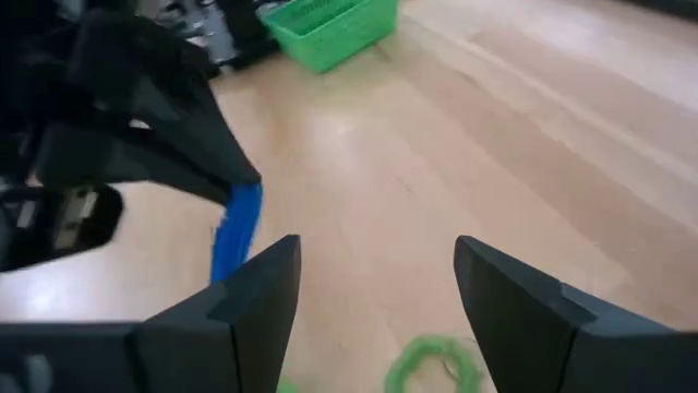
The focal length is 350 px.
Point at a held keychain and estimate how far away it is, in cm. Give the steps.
Position in the image: (235, 239)
Opposite edges: (218, 227), (252, 237)
Span in pixels = sqrt((252 - 218)^2 + (237 - 227)^2) = 35 px
Real span: about 1.4 cm
Depth = focal length * real span / span in pixels = 350 * 1.4 / 35 = 14.0 cm
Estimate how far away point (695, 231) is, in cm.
22.0
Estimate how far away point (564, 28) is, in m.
0.384
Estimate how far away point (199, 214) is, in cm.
33.6
